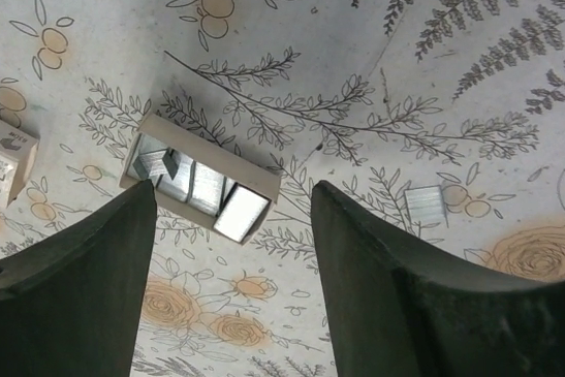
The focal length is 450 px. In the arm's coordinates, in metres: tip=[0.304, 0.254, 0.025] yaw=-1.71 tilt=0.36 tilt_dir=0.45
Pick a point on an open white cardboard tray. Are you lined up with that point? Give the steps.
Open white cardboard tray: pixel (200, 179)
Going straight down, the gripper lands at: (239, 168)
Offset right in the image ≈ -0.014 m
Offset up in the image ≈ -0.007 m
Image right, in the arm's axes = (cos(yaw), sin(yaw)) = (cos(-1.71), sin(-1.71)) = (-0.139, -0.990)
Image up, in the arm's axes = (-sin(yaw), cos(yaw)) = (0.990, -0.139)
Move = offset right · image right + offset up · image up = -0.014 · (-0.139, -0.990) + (-0.007) · (0.990, -0.139) = (-0.005, 0.015) m
New position = tip + move = (0.304, 0.254) + (-0.005, 0.015) = (0.299, 0.269) m
Length of the move = √((-0.005)² + 0.015²) = 0.016 m
Lined up (within 0.02 m)? 0.016 < 0.02, so yes
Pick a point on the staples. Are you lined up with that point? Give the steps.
Staples: pixel (426, 205)
Going straight down, the gripper lands at: (239, 168)
Offset right in the image ≈ 0.068 m
Offset up in the image ≈ -0.014 m
Image right, in the arm's axes = (cos(yaw), sin(yaw)) = (cos(-1.71), sin(-1.71)) = (-0.139, -0.990)
Image up, in the arm's axes = (-sin(yaw), cos(yaw)) = (0.990, -0.139)
Move = offset right · image right + offset up · image up = 0.068 · (-0.139, -0.990) + (-0.014) · (0.990, -0.139) = (-0.023, -0.065) m
New position = tip + move = (0.304, 0.254) + (-0.023, -0.065) = (0.281, 0.189) m
Length of the move = √((-0.023)² + (-0.065)²) = 0.069 m
Lined up (within 0.02 m)? 0.069 ≥ 0.02, so no
